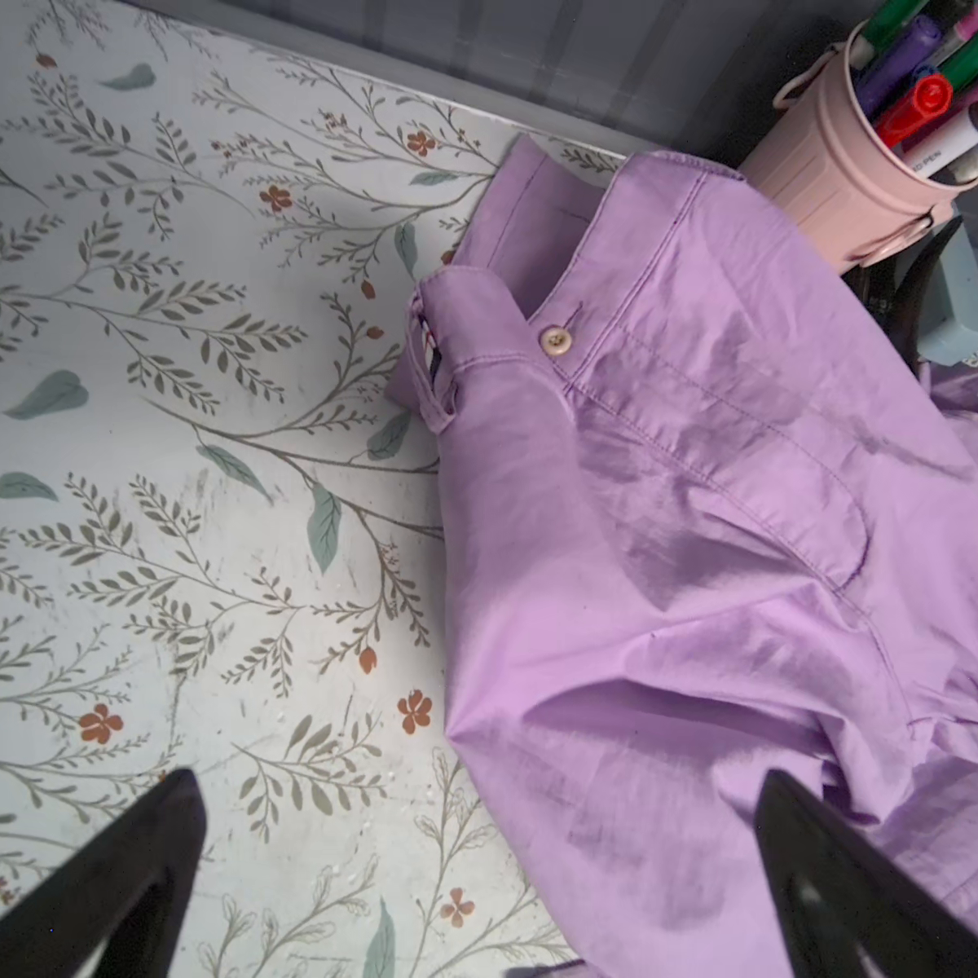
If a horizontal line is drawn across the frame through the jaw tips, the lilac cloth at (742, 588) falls above it.
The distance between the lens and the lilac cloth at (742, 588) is 8.4 in.
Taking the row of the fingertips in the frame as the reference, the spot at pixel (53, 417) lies above it.
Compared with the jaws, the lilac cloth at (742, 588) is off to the right.
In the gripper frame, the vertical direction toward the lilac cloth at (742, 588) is down.
